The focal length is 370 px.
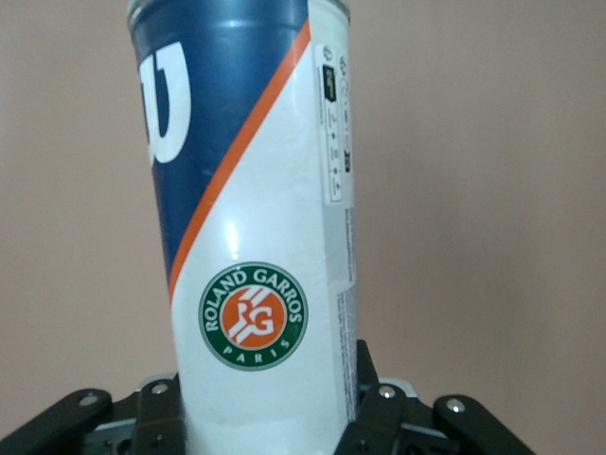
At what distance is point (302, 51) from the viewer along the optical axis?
0.092 metres

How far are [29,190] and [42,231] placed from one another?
0.043 metres

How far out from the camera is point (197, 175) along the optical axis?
0.094 metres

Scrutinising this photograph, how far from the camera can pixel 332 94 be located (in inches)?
3.88

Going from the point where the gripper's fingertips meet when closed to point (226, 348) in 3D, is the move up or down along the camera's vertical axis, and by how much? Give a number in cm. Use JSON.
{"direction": "up", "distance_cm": 3.1}

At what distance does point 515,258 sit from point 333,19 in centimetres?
29.2

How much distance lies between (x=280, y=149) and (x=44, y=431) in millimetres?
94

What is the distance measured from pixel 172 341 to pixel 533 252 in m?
0.316

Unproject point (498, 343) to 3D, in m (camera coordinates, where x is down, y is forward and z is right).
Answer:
(0.092, 0.299, 0.158)

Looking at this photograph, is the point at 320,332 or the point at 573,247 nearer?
the point at 320,332

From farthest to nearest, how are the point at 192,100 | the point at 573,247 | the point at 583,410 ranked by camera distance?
1. the point at 573,247
2. the point at 583,410
3. the point at 192,100

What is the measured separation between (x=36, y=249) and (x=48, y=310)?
0.180ft

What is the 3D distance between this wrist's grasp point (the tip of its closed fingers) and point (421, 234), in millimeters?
201

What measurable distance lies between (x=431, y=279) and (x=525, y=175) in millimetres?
136

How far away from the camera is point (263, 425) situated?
3.97 inches

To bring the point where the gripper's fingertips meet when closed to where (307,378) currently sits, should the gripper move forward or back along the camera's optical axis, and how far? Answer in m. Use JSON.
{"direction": "back", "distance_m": 0.063}

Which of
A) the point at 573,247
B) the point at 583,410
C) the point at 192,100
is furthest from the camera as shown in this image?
the point at 573,247

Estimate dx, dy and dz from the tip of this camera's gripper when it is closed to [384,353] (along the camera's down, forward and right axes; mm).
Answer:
(35, 131, 74)

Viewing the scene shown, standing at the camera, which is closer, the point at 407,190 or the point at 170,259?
the point at 170,259

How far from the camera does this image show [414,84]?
36.0 centimetres

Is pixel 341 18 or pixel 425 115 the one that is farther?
pixel 425 115

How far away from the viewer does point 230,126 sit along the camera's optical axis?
0.300ft

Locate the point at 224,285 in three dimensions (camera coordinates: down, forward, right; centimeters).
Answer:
(1.4, 9.6, -2.1)

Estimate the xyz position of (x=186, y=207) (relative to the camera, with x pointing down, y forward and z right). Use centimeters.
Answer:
(-0.6, 9.6, -3.1)

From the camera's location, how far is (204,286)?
0.097 m

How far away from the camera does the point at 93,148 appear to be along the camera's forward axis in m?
0.337

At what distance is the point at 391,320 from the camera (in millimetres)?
301
